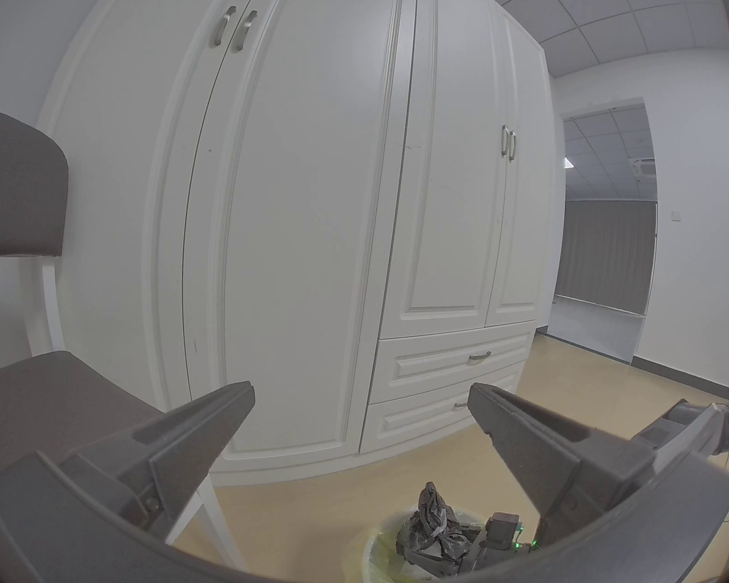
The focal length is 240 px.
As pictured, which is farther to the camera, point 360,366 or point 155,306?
point 360,366

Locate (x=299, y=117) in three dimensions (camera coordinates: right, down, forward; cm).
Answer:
(-11.9, -31.7, 36.0)

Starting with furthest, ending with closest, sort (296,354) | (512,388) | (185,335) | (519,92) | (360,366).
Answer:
(512,388)
(519,92)
(360,366)
(296,354)
(185,335)

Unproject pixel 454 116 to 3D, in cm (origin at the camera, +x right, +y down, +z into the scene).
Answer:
(23.8, -45.2, 50.2)

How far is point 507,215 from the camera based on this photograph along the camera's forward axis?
66.6cm

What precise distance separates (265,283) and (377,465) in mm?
656

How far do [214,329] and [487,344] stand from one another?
2.574ft

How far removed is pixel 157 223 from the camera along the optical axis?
0.30 meters

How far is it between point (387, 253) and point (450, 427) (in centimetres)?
70.7

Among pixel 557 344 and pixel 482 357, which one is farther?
pixel 557 344

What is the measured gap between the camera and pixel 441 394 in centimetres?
70.1

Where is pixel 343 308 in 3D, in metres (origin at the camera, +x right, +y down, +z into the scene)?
(-0.042, 0.035, 0.490)

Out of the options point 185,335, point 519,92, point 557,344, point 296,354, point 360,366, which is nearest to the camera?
point 185,335

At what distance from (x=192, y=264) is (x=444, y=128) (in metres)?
0.63

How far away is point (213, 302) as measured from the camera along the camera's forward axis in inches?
14.80

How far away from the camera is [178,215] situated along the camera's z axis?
31.7cm

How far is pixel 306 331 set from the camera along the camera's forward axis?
18.36 inches

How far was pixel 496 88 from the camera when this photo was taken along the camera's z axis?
546mm

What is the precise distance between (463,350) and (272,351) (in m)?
0.55

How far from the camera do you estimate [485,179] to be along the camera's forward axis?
59.3 cm

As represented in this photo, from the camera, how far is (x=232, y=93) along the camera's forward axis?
0.977 feet

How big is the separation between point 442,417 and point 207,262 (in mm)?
814

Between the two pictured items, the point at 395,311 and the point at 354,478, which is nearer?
the point at 395,311
